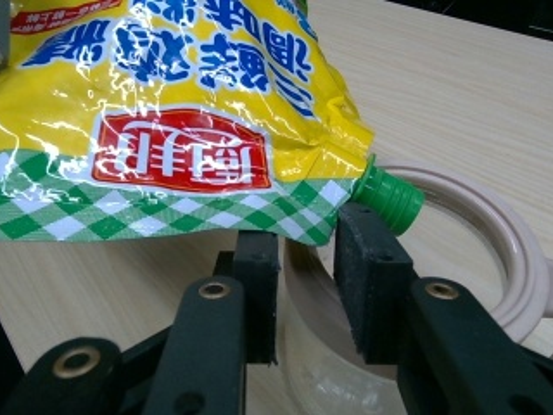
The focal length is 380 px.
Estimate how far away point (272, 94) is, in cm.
9.2
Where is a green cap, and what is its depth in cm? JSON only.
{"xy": [386, 194], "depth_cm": 9.7}
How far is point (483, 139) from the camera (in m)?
0.31
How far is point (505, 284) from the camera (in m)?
0.12
